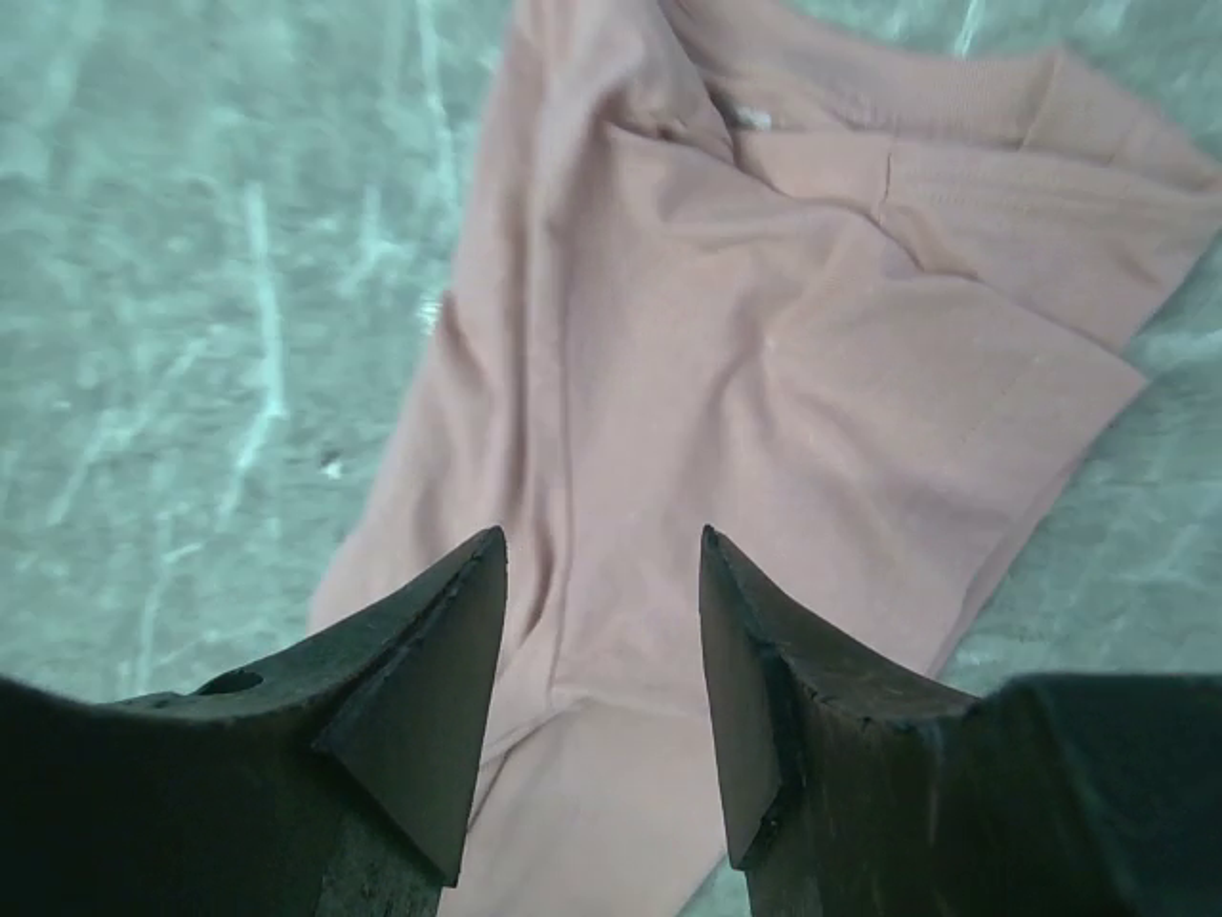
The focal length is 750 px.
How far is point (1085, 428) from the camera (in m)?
0.223
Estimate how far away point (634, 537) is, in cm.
28.0
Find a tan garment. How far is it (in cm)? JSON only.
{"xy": [825, 335], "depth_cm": 24.6}
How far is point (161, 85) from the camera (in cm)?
33.1
